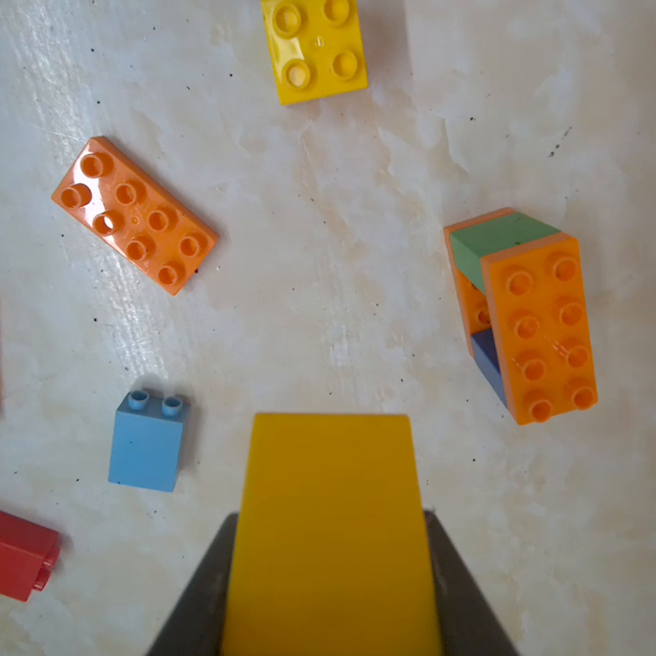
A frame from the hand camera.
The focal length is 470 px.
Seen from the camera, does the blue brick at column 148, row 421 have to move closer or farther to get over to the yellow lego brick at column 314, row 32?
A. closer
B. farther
A
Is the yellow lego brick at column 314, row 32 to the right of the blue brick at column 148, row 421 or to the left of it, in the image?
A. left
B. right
B
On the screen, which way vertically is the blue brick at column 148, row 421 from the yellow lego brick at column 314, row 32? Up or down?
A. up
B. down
B
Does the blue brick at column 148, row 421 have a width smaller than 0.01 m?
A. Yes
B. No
B
